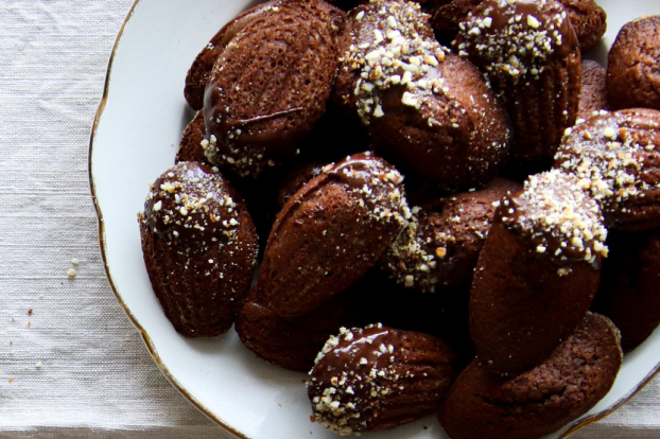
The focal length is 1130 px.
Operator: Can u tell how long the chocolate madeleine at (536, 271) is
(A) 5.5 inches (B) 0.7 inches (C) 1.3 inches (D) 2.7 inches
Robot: (D) 2.7 inches
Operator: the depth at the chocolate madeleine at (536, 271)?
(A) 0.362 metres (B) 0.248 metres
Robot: (A) 0.362 metres
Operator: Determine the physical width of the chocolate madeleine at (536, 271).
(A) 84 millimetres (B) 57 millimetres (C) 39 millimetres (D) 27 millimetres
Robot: (C) 39 millimetres
